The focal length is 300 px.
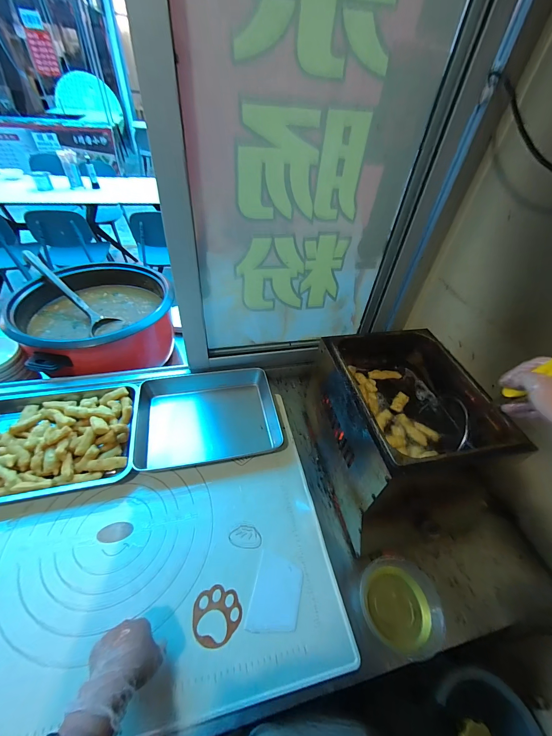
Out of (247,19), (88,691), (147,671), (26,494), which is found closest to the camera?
(88,691)

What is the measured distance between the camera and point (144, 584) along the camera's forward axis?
551 millimetres

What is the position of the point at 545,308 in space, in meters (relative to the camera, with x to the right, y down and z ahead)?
(0.537, -0.119, 0.590)

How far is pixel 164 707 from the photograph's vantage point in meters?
0.434

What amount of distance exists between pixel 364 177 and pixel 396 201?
10.4 cm

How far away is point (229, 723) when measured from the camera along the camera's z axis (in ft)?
1.432

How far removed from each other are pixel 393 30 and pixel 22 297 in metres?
1.120

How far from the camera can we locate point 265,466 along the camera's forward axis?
2.438 ft

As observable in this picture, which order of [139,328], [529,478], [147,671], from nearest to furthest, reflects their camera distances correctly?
[147,671]
[529,478]
[139,328]

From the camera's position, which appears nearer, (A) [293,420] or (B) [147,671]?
(B) [147,671]

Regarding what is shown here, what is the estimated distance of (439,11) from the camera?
1.633ft

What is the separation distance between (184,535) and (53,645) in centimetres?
23.9

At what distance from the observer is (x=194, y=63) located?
46.6cm

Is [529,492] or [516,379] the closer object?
[516,379]

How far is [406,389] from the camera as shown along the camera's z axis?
29.23 inches

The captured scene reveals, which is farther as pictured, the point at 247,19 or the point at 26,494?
the point at 26,494

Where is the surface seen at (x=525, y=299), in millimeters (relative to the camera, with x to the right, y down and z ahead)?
(529, -144, 628)

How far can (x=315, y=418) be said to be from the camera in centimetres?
76.6

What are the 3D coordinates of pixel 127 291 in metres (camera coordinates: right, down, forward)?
(-0.579, -0.300, 1.153)

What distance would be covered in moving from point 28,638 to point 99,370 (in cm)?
64.1

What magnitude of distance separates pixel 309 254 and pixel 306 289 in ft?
0.317

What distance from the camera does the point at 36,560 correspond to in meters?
0.555

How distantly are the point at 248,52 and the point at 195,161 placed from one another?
17.8 cm
